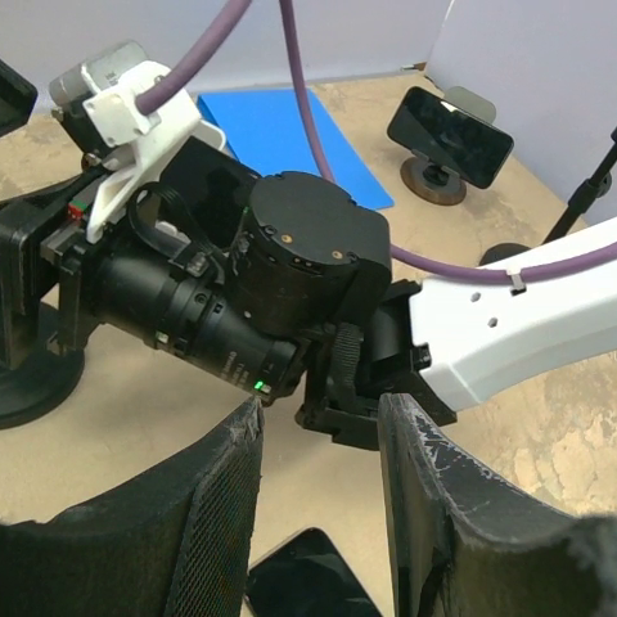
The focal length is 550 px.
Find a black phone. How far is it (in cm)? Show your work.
Location: (435, 129)
Opposite edges: (397, 109), (502, 166)
Size in pixels = √((502 - 397)² + (166 - 109)²) = 119 px
Physical size ≈ 14.4 cm
Distance from the camera = focal length · physical size / size in pixels = 550 · 14.4 / 119 = 66.6 cm
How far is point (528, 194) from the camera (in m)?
0.801
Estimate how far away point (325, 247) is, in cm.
23.2
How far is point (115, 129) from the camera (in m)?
0.221
